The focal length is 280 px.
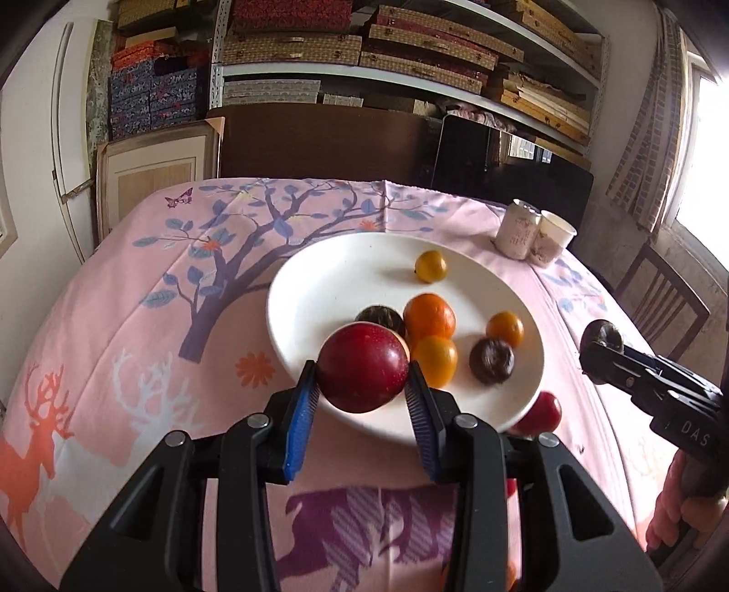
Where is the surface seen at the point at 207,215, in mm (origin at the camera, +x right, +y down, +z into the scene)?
(-241, -133, 379)

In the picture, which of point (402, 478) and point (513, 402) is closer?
point (402, 478)

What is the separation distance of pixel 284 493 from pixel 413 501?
8.3 centimetres

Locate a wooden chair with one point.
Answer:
(660, 301)

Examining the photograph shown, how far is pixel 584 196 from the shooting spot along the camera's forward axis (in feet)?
3.603

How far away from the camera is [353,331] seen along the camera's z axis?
107mm

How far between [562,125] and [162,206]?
1597 millimetres

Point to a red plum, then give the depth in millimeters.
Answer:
(362, 367), 98 millimeters

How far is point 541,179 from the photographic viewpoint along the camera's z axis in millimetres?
1055

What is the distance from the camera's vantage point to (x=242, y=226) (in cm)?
35.9

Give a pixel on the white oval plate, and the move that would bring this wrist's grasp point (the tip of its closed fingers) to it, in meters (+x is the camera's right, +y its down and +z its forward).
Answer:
(319, 283), offset (-0.041, -0.051, 0.143)

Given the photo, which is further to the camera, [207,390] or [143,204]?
[143,204]

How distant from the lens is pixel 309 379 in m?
0.103

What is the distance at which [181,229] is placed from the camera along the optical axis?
13.53 inches

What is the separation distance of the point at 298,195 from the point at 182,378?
0.362 meters

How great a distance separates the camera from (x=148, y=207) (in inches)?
14.89

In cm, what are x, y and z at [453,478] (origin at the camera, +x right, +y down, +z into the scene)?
(2.6, 5.0, 6.4)

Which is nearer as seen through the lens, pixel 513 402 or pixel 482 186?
pixel 513 402

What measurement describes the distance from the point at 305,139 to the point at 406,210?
2.350 feet

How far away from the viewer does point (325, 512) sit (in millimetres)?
135
